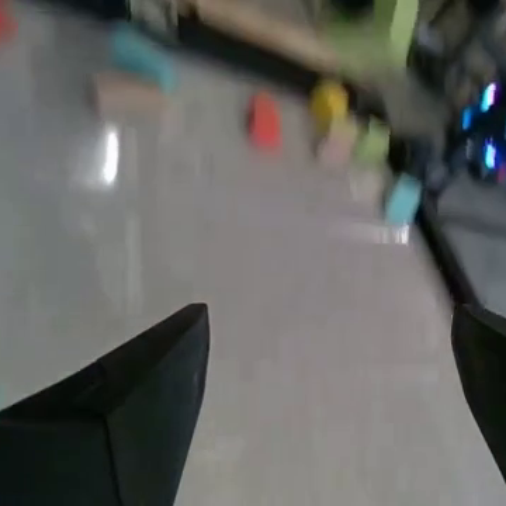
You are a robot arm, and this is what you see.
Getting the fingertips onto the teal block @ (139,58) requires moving 13.9 centimetres to the left, 7.4 centimetres up and 34.9 centimetres forward.
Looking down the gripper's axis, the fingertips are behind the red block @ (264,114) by 39.4 centimetres.
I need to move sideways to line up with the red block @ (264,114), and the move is 2.8 centimetres to the left.
